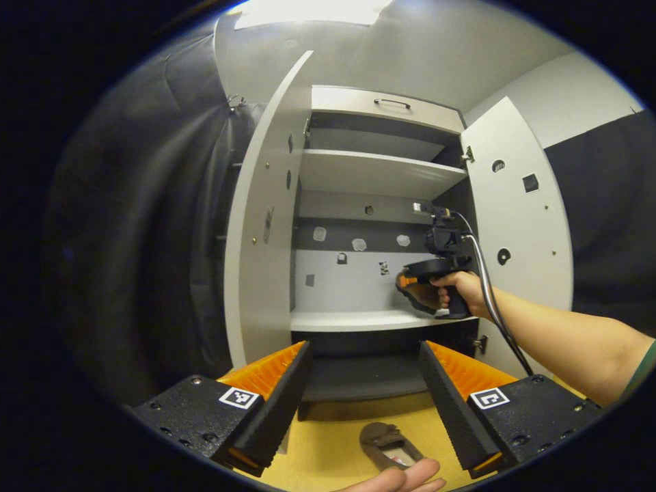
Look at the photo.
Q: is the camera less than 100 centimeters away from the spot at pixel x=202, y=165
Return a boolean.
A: True
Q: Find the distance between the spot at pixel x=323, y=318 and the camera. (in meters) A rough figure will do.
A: 0.49 meters.
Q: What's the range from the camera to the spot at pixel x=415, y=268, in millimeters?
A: 382 millimeters.
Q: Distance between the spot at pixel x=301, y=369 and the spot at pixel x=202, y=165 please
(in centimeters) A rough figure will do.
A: 89 centimeters.
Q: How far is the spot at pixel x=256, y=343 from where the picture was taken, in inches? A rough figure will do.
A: 8 inches.
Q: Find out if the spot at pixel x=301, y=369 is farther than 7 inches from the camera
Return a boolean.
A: False
